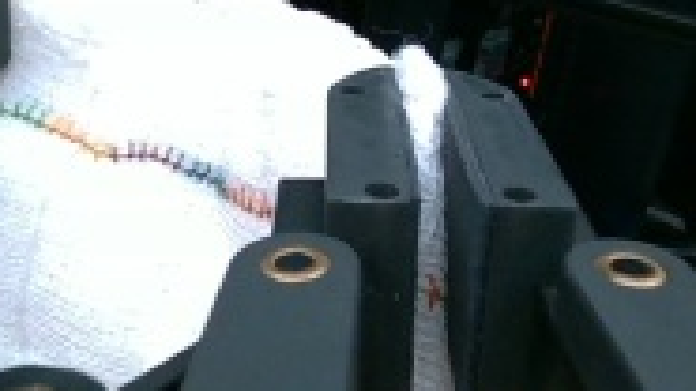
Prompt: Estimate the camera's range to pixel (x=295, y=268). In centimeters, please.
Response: 7.4

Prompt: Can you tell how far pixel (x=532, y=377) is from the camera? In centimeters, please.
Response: 8.3

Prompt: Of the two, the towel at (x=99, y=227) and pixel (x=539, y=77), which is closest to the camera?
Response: towel at (x=99, y=227)

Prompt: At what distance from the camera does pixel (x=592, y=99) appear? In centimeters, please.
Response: 189.6

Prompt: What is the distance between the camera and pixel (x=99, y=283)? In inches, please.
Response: 4.3

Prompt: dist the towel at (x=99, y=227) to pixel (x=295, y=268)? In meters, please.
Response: 0.047

